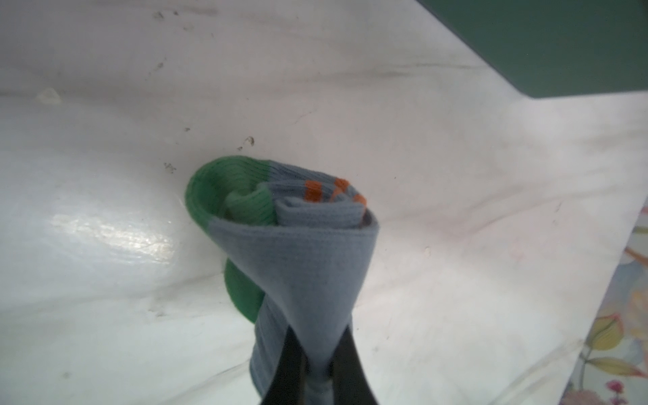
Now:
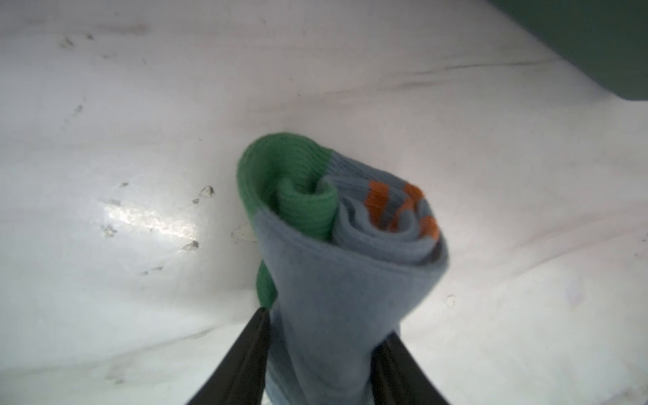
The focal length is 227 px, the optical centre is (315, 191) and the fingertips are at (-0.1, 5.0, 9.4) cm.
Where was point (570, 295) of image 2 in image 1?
[512, 252]
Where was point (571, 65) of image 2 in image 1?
[496, 72]
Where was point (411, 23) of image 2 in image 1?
[392, 29]
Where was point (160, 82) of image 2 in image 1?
[222, 52]
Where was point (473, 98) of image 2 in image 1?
[435, 88]
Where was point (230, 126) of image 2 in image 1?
[268, 91]
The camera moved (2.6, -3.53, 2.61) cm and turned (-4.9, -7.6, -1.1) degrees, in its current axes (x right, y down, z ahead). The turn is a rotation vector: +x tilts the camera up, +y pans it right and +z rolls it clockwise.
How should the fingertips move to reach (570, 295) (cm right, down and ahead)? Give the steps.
Match in image 1: (512, 252)
Lens distortion: small
Without the rotation = (512, 252) rotated by (4.9, 7.6, 1.1) degrees = (565, 243)
Parallax in y = 243 − 295 = -52 px
Pixels from centre = 243 − 191 = 52 px
Depth = (focal length × move down − pixels from centre × move ahead) / parallax = (227 × (-3.53) − 52 × 2.61) / (-52) = (-801.31 − 135.72) / (-52) = -937.03 / (-52) = 18.0 cm
Right of the camera ≈ 20.2 cm
Down from the camera ≈ 7.7 cm
Offset = (right, down, depth) − fingertips = (20.2, 7.7, 18.0) − (-0.1, 5.0, 9.4) = (20.3, 2.7, 8.6) cm
Would the fingertips close on that exact spot? no
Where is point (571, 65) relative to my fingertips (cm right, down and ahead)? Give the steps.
Match in image 1: (496, 72)
Lens distortion: small
Without the rotation = (496, 72) rotated by (4.9, 7.6, 1.1) degrees = (567, 32)
Parallax in y = 32 − 65 = -33 px
Pixels from centre = 32 − 191 = -159 px
Depth = (focal length × move down − pixels from centre × move ahead) / parallax = (227 × (-3.53) − (-159) × 2.61) / (-33) = (-801.31 − (-414.99)) / (-33) = -386.32 / (-33) = 11.7 cm
Right of the camera ≈ 13.2 cm
Down from the camera ≈ -6.1 cm
Offset = (right, down, depth) − fingertips = (13.2, -6.1, 11.7) − (-0.1, 5.0, 9.4) = (13.3, -11.1, 2.3) cm
Would the fingertips close on that exact spot? no
